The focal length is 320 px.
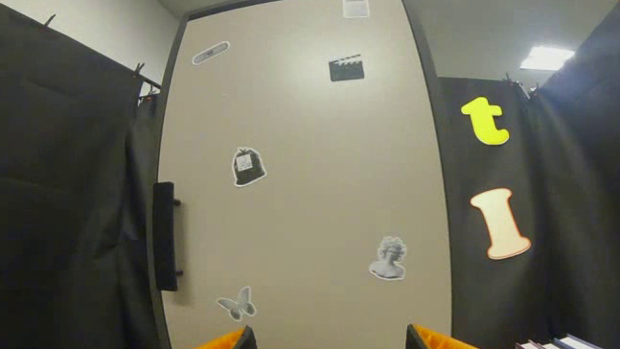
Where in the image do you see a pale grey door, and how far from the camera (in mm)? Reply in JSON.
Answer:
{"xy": [302, 225], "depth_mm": 339}

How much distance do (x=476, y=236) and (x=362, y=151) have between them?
0.906 metres

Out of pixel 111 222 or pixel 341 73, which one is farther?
pixel 111 222

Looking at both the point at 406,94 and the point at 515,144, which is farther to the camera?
the point at 515,144

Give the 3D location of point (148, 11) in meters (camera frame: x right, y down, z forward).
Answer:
(-1.347, -1.526, 1.914)

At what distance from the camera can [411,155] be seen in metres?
0.330

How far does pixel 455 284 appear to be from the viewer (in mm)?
287

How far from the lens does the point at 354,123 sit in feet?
1.159

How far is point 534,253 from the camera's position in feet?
2.860

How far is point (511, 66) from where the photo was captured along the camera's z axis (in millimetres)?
2396

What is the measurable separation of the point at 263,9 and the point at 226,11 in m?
0.071

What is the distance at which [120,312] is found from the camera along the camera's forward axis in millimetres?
931

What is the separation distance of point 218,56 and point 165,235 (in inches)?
11.90

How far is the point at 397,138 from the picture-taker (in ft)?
1.108

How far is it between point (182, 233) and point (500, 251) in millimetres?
1056

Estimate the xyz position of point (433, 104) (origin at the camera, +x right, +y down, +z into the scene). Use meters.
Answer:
(0.146, -0.098, 0.336)

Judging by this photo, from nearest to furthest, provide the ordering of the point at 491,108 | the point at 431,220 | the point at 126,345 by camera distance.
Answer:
the point at 431,220 < the point at 126,345 < the point at 491,108

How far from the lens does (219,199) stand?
1.203 ft
